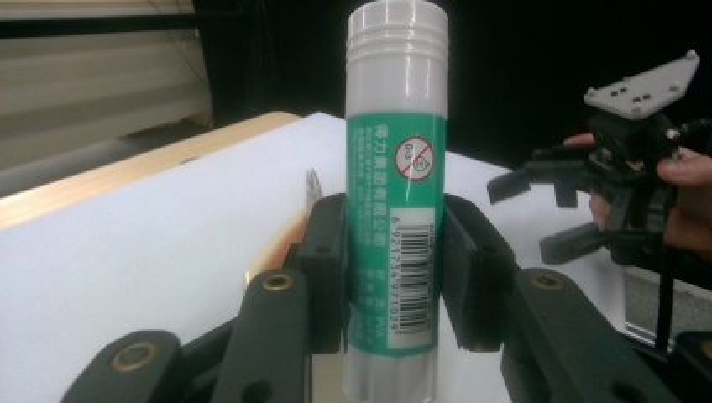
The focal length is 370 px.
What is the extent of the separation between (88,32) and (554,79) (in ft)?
3.754

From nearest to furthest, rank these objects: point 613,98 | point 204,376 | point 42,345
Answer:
1. point 204,376
2. point 42,345
3. point 613,98

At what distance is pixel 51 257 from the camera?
1.007ft

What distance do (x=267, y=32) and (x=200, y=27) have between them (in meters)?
0.258

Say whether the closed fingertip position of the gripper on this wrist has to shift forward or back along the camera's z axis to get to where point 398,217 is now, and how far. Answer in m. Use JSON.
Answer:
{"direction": "back", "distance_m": 0.030}

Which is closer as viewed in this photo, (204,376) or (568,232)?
(204,376)

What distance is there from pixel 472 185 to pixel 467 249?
432mm

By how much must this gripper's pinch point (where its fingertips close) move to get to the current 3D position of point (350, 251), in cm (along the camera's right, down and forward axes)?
(-1.1, 0.4, -2.6)

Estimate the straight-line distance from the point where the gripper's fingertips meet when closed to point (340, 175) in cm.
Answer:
36.6

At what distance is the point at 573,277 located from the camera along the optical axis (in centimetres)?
34.5

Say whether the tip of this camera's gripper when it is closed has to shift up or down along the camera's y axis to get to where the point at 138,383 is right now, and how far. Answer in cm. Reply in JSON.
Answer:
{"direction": "down", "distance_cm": 1.7}

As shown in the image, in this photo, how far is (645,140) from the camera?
0.260 meters

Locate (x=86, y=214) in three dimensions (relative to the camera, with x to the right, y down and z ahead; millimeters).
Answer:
(-269, 12, 361)

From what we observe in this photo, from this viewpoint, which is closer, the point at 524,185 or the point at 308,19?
the point at 524,185

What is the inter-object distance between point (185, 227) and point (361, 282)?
321mm

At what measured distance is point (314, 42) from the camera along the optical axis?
1258 mm

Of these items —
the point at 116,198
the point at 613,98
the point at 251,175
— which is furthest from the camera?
the point at 251,175

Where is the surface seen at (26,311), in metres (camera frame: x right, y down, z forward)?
(-0.239, 0.079, 0.262)

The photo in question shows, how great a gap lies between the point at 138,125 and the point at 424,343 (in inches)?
69.89

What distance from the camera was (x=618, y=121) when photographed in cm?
26.7

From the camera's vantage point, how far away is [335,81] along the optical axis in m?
1.265

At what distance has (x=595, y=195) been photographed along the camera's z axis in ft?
1.011

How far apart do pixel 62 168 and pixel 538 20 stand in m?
1.892

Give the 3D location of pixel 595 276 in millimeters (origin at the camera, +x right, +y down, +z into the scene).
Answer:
(231, 72, 350)

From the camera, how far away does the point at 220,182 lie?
1.425 feet

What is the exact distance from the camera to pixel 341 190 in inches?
17.53

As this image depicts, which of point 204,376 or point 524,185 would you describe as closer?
point 204,376
